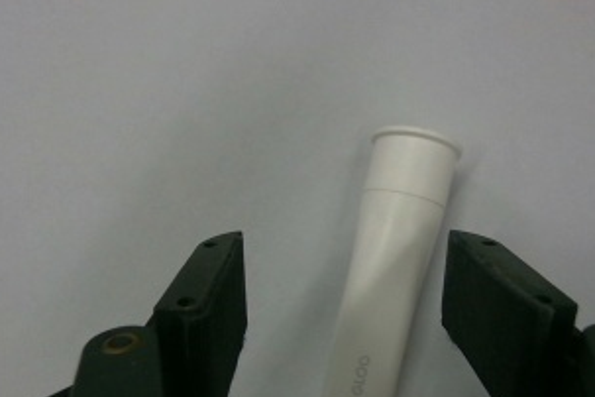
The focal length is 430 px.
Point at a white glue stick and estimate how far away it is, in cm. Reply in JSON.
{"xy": [387, 293], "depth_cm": 12.1}
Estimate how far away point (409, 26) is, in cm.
15.2
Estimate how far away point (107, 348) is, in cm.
6.6
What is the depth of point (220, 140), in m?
0.16
